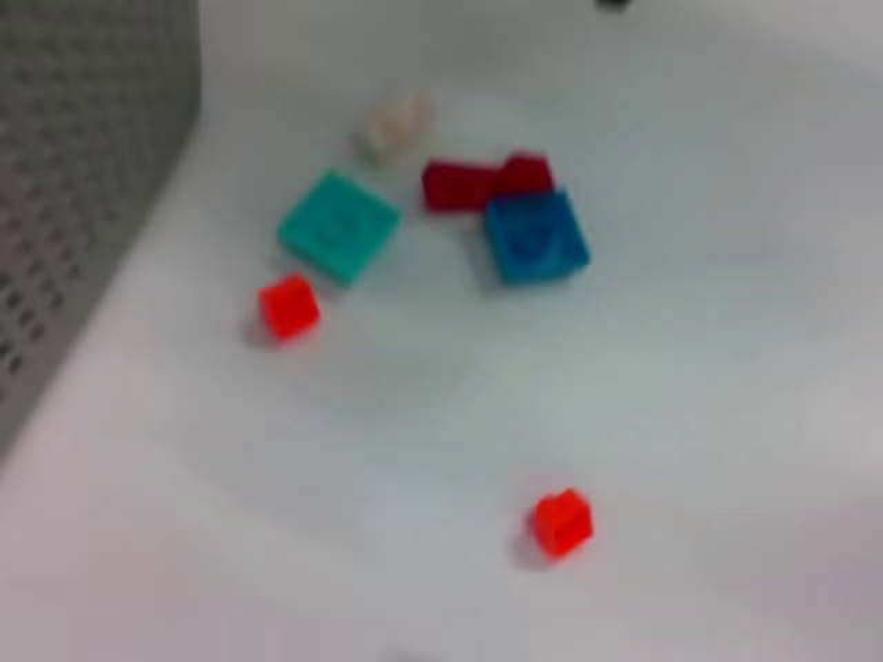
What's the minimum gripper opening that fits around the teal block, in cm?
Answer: 3 centimeters
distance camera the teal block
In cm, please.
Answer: 30 centimeters
